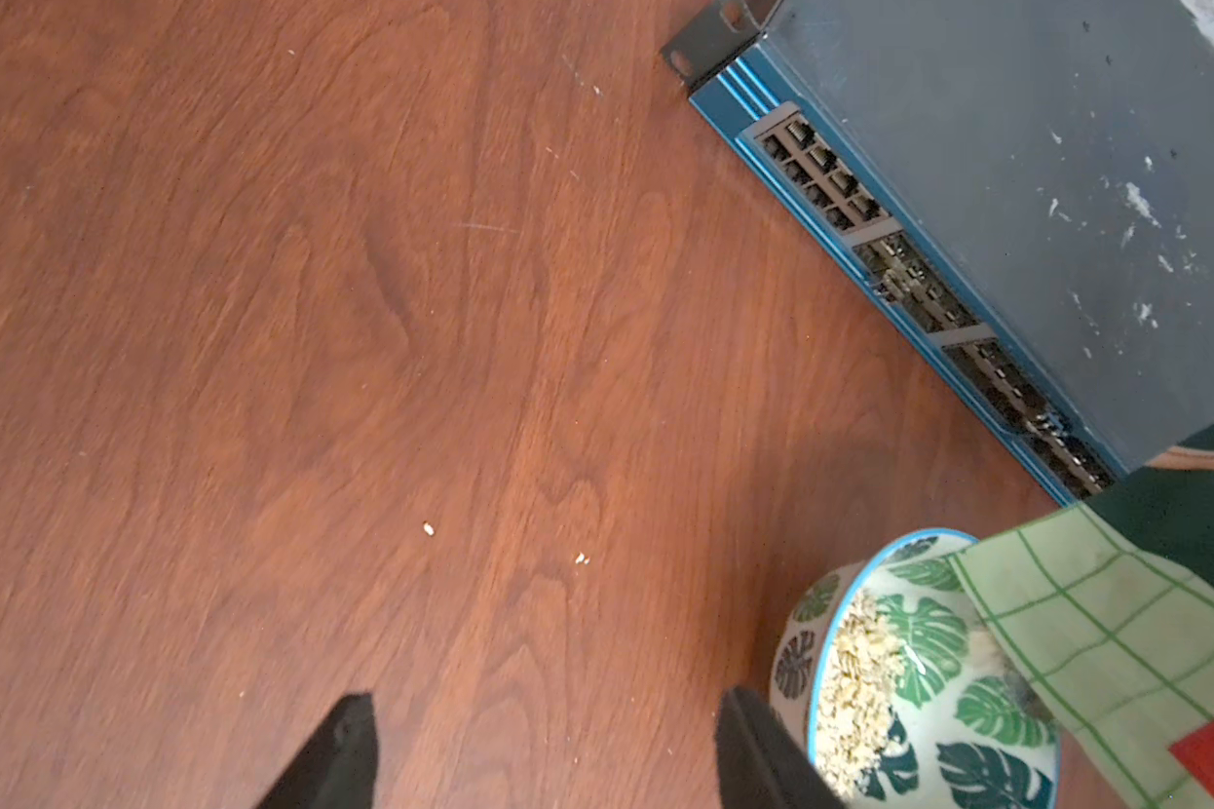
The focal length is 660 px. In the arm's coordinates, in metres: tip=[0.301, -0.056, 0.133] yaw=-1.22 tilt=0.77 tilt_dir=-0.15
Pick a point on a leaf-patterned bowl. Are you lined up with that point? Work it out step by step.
Leaf-patterned bowl: at (953, 807)
Where the gripper would land if lowered vertically: (387, 587)
Error right in the picture ~ 0.202 m
Error up in the picture ~ -0.081 m
Picture right, in the arm's axes = (cos(yaw), sin(yaw)) = (cos(-1.22), sin(-1.22)) = (0.344, -0.939)
Picture up, in the arm's axes = (-sin(yaw), cos(yaw)) = (0.939, 0.344)
Move = error right * picture right + error up * picture up = 0.202 * (0.344, -0.939) + (-0.081) * (0.939, 0.344) = (-0.007, -0.218) m
Target = tip + move = (0.301, -0.056) + (-0.007, -0.218) = (0.294, -0.274) m
Distance to move = sqrt((-0.007)**2 + (-0.218)**2) = 0.218 m
Lined up (within 0.02 m)? 0.218 >= 0.02, so no
